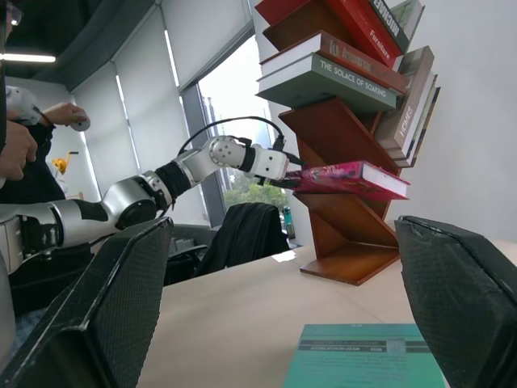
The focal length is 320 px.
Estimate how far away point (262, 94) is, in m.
0.544
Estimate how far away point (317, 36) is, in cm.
44.5
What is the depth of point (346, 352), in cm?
37.4
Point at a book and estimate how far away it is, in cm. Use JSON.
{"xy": [313, 78], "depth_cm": 47.7}
